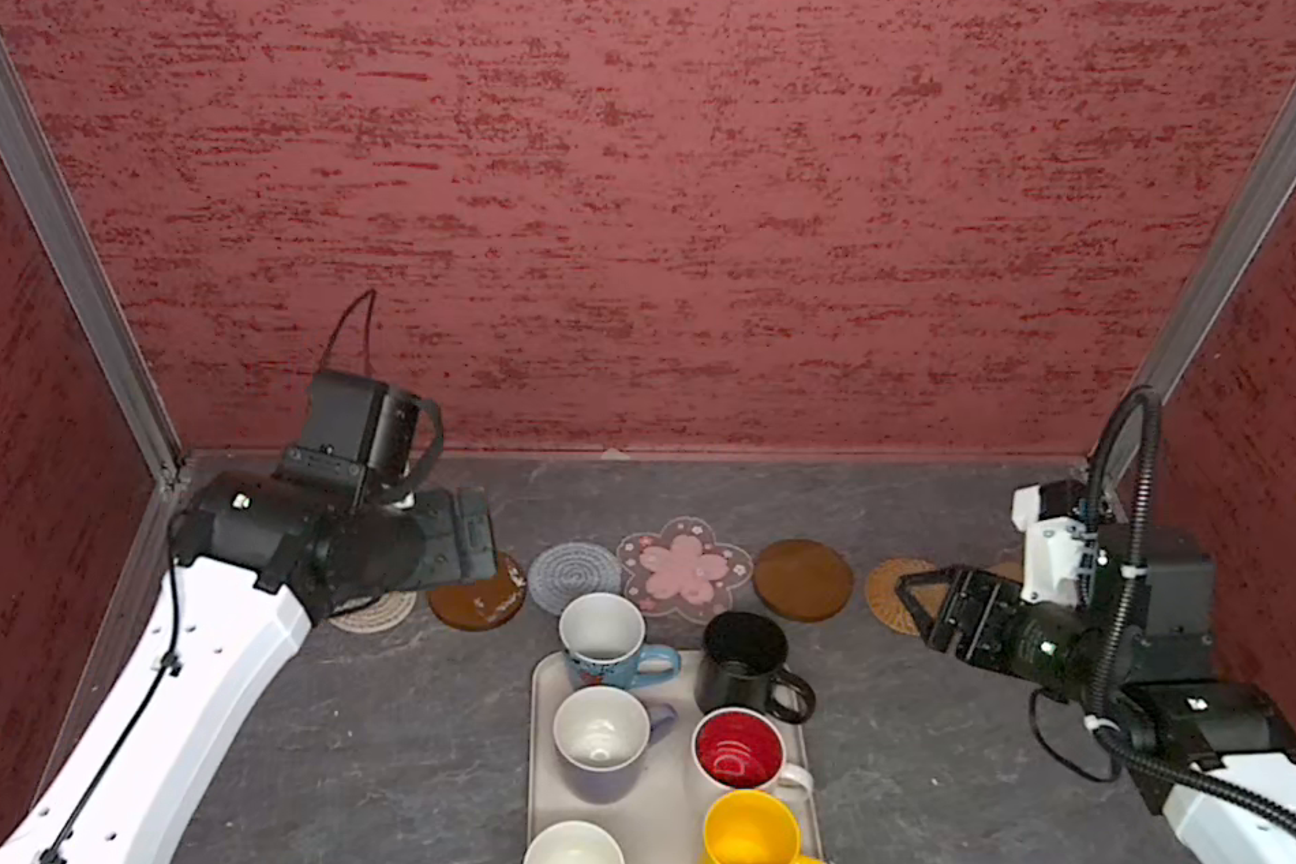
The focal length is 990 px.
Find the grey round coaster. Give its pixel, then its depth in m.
(561, 572), 1.116 m
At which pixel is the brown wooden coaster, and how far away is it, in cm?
(804, 580), 111.5 cm
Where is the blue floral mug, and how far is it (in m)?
(602, 632), 0.996 m
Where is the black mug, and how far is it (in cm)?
(742, 665), 99.7 cm
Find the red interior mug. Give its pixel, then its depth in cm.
(737, 748), 94.9 cm
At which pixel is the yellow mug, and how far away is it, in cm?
(749, 840), 89.7 cm
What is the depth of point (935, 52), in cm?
87.6
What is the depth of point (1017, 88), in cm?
90.3
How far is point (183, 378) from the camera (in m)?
1.188
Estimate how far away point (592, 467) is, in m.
1.246
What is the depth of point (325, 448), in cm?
56.9
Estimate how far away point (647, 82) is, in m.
0.892
